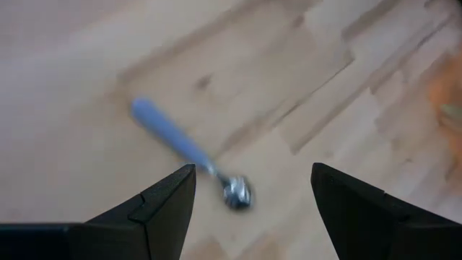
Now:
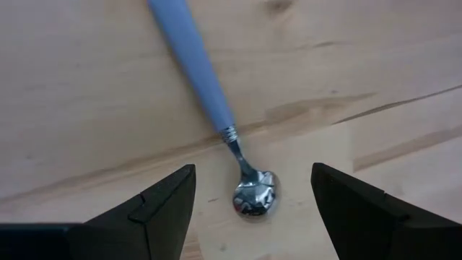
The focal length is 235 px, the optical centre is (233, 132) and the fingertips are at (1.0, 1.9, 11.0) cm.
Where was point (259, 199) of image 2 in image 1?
[241, 197]
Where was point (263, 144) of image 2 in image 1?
[229, 160]
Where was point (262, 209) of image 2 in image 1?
[246, 202]
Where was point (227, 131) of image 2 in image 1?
[202, 160]
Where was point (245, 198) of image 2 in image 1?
[232, 199]
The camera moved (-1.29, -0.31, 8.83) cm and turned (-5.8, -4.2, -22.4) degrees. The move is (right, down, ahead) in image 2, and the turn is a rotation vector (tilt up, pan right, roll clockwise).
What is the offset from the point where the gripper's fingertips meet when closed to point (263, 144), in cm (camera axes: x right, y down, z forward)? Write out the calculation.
In image 1: (229, 160)
Lens distortion: small
Corrected for the turn = (229, 160) rotated by (5.8, 4.2, 22.4) degrees = (240, 136)
Disparity in x = 240 - 263 = -23 px
Pixels from centre = 240 - 233 = 7 px
Depth = (focal length * move right - pixels from centre * move ahead) / disparity = (235 * (-1.29) - 7 * 8.83) / (-23) = (-303.15 - 61.81) / (-23) = -364.96 / (-23) = 15.9 cm
Right of the camera = (x - centre x) * depth / focal length = (263 - 233) * 15.9 / 235 = 2.0 cm
Down from the camera = (y - centre y) * depth / focal length = (144 - 132) * 15.9 / 235 = 0.8 cm
Offset = (right, down, depth) - fingertips = (2.0, 0.8, 15.9) - (1.0, 1.9, 11.0) = (1.0, -1.1, 4.9) cm
If I closed now, would that point be between the fingertips? no
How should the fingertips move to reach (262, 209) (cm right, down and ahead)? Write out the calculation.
In image 1: (246, 202)
Lens distortion: small
Corrected for the turn = (246, 202) rotated by (5.8, 4.2, 22.4) degrees = (240, 180)
Disparity in y = 180 - 209 = -29 px
Pixels from centre = 180 - 132 = 48 px
Depth = (focal length * move down - pixels from centre * move ahead) / disparity = (235 * (-0.31) - 48 * 8.83) / (-29) = (-72.85 - 423.84) / (-29) = -496.69 / (-29) = 17.1 cm
Right of the camera = (x - centre x) * depth / focal length = (262 - 233) * 17.1 / 235 = 2.1 cm
Down from the camera = (y - centre y) * depth / focal length = (209 - 132) * 17.1 / 235 = 5.6 cm
Offset = (right, down, depth) - fingertips = (2.1, 5.6, 17.1) - (1.0, 1.9, 11.0) = (1.1, 3.7, 6.1) cm
If I closed now, would that point be between the fingertips? no
